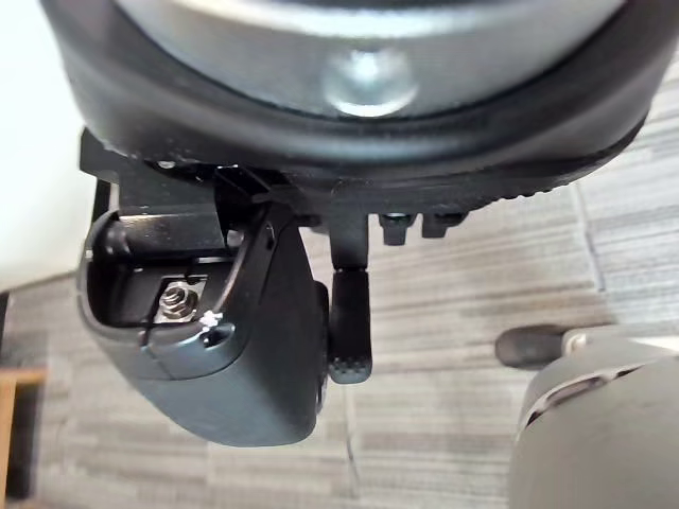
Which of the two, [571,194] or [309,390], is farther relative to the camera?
[571,194]

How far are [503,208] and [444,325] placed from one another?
222 mm

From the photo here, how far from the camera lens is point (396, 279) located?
602 millimetres

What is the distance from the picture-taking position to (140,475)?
0.855 metres

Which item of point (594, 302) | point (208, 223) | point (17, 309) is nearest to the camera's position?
point (208, 223)

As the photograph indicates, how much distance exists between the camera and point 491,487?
0.531 m

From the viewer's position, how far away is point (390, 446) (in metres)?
0.598

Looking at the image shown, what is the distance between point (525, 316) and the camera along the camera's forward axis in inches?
20.43

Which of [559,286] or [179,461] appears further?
[179,461]

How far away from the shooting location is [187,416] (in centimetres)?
5.8

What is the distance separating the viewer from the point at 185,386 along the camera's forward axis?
0.053m

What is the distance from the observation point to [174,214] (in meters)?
0.052

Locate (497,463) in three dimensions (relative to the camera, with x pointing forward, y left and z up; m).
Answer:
(0.529, -0.249, -0.339)

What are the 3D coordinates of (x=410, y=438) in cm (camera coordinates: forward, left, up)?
(58.5, -11.7, -32.7)

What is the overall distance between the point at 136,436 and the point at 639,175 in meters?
1.232

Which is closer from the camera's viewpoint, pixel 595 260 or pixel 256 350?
pixel 256 350

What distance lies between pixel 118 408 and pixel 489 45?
1171 millimetres

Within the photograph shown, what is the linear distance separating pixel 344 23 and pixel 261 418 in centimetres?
6.4

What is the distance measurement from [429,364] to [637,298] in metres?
0.325

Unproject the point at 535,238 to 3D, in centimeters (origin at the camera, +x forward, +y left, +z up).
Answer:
(51.7, -30.4, 3.4)

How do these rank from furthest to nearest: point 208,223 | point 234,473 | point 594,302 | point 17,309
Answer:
point 17,309, point 234,473, point 594,302, point 208,223

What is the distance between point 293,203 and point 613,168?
59.8 centimetres

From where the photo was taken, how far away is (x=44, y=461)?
107.3 centimetres
